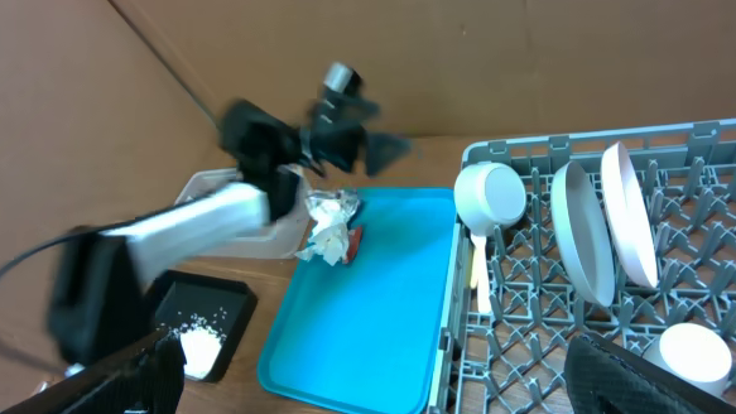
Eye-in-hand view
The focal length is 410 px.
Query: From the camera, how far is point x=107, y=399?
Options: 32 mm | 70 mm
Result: 70 mm
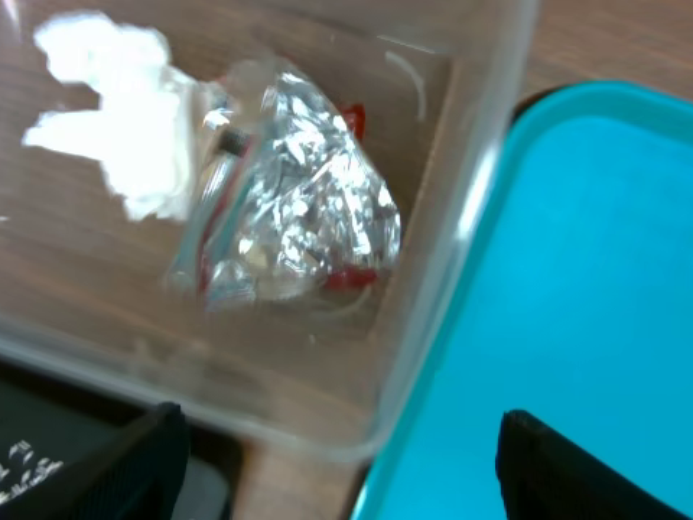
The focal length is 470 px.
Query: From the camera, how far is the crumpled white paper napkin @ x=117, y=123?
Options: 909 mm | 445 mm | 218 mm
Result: 218 mm
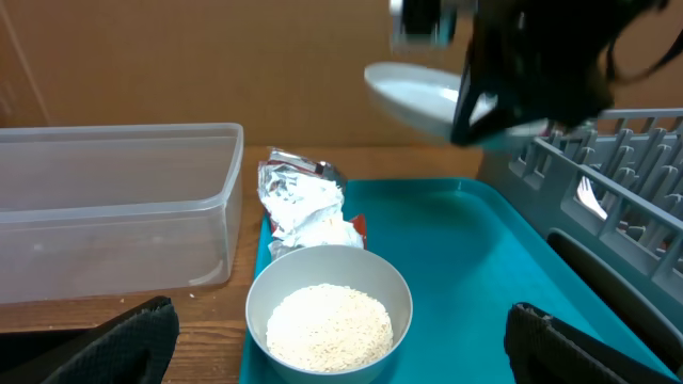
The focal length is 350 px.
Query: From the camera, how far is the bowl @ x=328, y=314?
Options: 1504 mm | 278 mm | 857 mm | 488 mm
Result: 278 mm
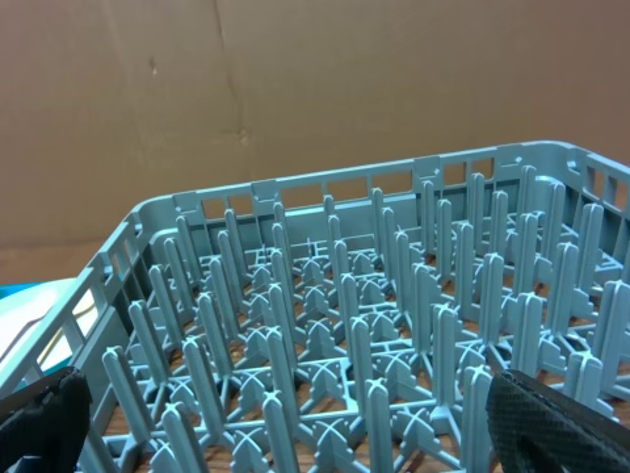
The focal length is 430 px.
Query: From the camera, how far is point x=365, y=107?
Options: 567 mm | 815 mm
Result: 567 mm
